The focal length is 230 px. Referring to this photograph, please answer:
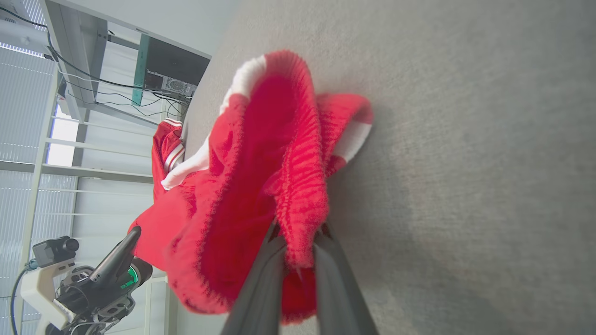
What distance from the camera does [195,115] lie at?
45.9cm

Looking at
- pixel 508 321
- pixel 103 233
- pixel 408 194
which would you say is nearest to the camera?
pixel 508 321

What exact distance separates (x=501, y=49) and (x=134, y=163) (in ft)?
8.37

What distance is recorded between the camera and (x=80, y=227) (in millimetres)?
1795

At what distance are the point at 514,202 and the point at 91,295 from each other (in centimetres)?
40.3

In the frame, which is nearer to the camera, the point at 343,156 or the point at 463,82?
the point at 463,82

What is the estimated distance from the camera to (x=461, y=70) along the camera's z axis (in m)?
0.08

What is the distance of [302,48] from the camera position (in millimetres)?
162

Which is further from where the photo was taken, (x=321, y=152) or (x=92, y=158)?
(x=92, y=158)

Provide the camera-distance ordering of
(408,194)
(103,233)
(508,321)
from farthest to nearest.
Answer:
(103,233), (408,194), (508,321)

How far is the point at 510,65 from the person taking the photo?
0.07 m

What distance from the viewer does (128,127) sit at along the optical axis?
194.3 centimetres

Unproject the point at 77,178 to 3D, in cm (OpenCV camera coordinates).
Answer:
(-180.1, -7.3, 182.0)

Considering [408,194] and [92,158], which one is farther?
[92,158]

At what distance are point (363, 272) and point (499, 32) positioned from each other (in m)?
0.11

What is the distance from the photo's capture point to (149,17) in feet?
2.26

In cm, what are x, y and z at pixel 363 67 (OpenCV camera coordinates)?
(3.4, -6.2, 11.6)

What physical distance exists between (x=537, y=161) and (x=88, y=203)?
99.73 inches

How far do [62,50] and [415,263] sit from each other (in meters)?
1.32

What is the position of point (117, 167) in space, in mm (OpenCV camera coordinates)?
(-1594, -178, 2002)

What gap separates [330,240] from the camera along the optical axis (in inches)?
3.17

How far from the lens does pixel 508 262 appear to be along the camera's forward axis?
0.07 m
